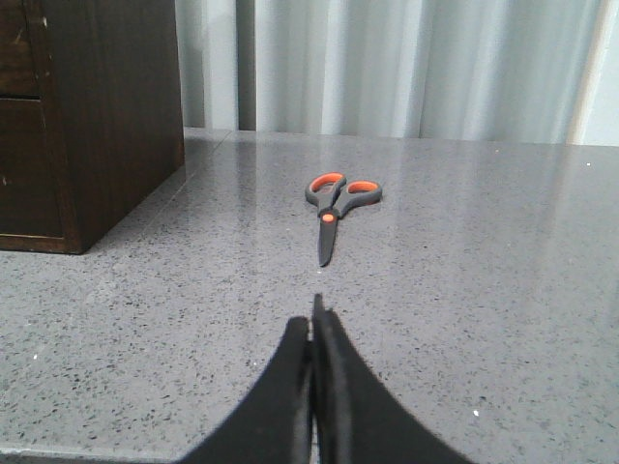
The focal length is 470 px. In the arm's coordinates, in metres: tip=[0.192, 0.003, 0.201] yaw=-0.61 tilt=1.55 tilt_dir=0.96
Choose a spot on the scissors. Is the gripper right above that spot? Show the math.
Scissors: at (334, 207)
Where the gripper would land: below the image
Error right in the image ≈ 0.022 m
Error up in the image ≈ 0.330 m
Image right, in the arm's axes = (cos(yaw), sin(yaw)) = (cos(-0.61), sin(-0.61)) = (0.820, -0.573)
Image up, in the arm's axes = (-sin(yaw), cos(yaw)) = (0.573, 0.820)
Move = error right × image right + error up × image up = 0.022 × (0.820, -0.573) + 0.330 × (0.573, 0.820) = (0.207, 0.258) m
Target = tip + move = (0.192, 0.003) + (0.207, 0.258) = (0.399, 0.261) m
Distance to move = √(0.207² + 0.258²) = 0.331 m
Lined up (within 0.02 m)? 0.331 ≥ 0.02, so no
